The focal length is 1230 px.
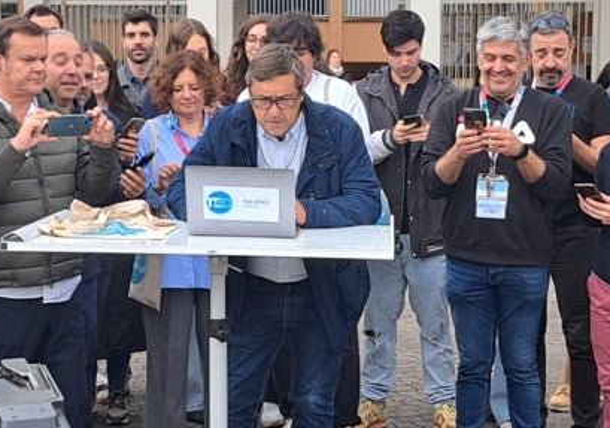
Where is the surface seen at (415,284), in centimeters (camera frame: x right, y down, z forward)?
(59, 38, 665)

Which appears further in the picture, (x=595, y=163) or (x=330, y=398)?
(x=595, y=163)

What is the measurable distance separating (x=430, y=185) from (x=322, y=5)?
33.1 metres

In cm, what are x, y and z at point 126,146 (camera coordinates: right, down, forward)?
(-86, -32, 586)

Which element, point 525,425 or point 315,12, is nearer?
point 525,425

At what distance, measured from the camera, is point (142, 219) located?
4147 mm

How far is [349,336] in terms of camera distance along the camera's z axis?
5356mm

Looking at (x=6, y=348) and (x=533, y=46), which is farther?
(x=533, y=46)

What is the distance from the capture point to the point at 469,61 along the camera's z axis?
91.2ft

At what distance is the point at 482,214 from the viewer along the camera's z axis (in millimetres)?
5454

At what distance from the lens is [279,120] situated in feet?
15.3

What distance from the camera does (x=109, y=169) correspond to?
17.2ft

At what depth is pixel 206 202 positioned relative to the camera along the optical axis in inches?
152

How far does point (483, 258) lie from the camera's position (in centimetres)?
548

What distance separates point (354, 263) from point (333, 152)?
18.9 inches

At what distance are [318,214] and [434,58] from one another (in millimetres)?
22413

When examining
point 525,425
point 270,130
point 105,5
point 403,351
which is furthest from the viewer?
point 105,5

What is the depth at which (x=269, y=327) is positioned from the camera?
496 centimetres

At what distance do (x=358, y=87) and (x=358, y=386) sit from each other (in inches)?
66.5

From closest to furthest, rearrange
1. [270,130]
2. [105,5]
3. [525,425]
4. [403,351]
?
1. [270,130]
2. [525,425]
3. [403,351]
4. [105,5]

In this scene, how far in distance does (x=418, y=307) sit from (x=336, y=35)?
3235 cm

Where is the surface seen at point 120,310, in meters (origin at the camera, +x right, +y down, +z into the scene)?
(-1.03, 0.54, 6.85)

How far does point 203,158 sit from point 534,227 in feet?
5.10
